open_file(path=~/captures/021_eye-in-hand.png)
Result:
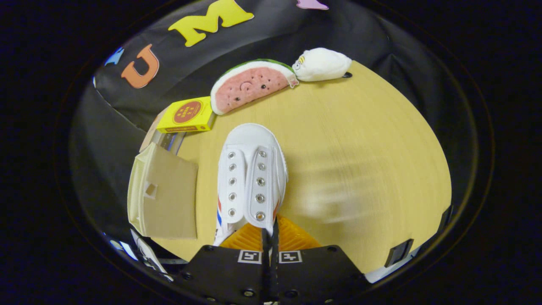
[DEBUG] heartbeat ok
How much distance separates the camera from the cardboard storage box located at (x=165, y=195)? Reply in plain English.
Along the camera's viewing axis, the cardboard storage box located at (x=165, y=195) is 233mm out.
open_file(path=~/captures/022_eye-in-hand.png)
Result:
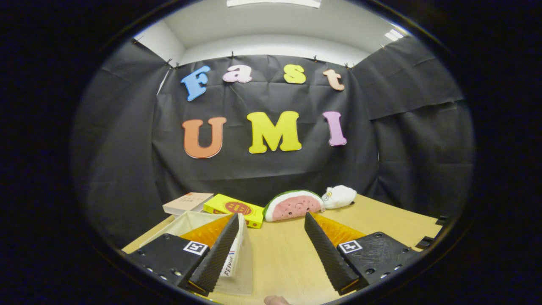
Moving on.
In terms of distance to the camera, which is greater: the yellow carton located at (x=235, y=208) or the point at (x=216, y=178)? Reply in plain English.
Of the yellow carton located at (x=235, y=208) and the point at (x=216, y=178), the one with the larger depth is the point at (x=216, y=178).
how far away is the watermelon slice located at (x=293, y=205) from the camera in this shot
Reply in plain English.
The picture puts the watermelon slice located at (x=293, y=205) at a depth of 563mm.
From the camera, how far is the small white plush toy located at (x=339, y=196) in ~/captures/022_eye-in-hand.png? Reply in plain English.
Measured from the camera, the small white plush toy located at (x=339, y=196) in ~/captures/022_eye-in-hand.png is 604mm away.
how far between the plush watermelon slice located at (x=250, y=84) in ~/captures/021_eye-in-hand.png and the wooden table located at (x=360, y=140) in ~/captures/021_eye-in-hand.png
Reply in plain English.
The plush watermelon slice located at (x=250, y=84) in ~/captures/021_eye-in-hand.png and the wooden table located at (x=360, y=140) in ~/captures/021_eye-in-hand.png are 346mm apart.
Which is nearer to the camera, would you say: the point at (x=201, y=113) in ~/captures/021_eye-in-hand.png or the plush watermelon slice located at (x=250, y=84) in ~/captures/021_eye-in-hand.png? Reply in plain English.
The point at (x=201, y=113) in ~/captures/021_eye-in-hand.png and the plush watermelon slice located at (x=250, y=84) in ~/captures/021_eye-in-hand.png differ in depth, and the closer of them is the plush watermelon slice located at (x=250, y=84) in ~/captures/021_eye-in-hand.png.
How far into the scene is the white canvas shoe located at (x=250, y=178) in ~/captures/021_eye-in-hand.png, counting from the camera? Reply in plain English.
Seen from the camera, the white canvas shoe located at (x=250, y=178) in ~/captures/021_eye-in-hand.png lies at a depth of 125mm.
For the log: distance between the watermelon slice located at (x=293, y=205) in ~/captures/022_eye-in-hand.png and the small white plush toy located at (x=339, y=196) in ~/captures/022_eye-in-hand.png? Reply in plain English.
Going straight from the watermelon slice located at (x=293, y=205) in ~/captures/022_eye-in-hand.png to the small white plush toy located at (x=339, y=196) in ~/captures/022_eye-in-hand.png covers 250mm.
